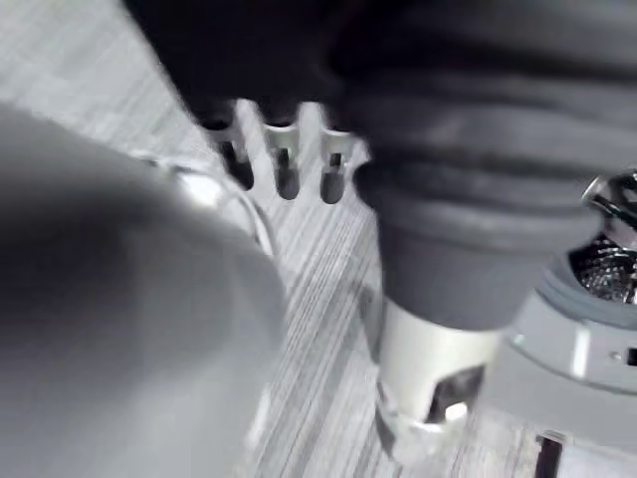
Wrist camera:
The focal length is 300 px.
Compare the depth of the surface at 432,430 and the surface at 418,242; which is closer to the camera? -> That's the surface at 418,242.
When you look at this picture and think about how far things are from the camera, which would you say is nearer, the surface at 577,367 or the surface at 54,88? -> The surface at 577,367, I think.
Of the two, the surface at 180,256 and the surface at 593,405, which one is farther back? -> It's the surface at 593,405.
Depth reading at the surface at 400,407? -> Around 5.3 inches.
